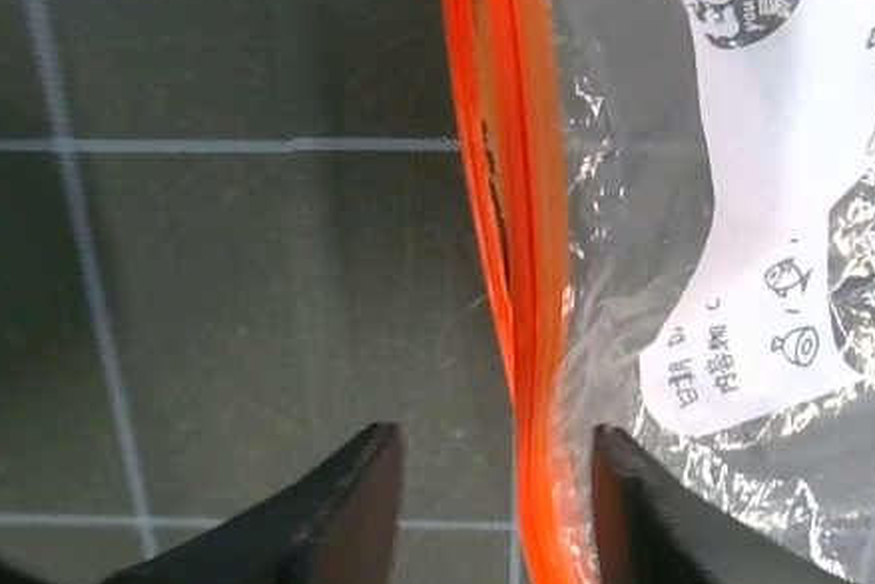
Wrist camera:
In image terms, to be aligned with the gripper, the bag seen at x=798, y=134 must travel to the left.
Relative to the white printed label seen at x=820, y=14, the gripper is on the left.
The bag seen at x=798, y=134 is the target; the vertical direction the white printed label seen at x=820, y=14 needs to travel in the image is down.
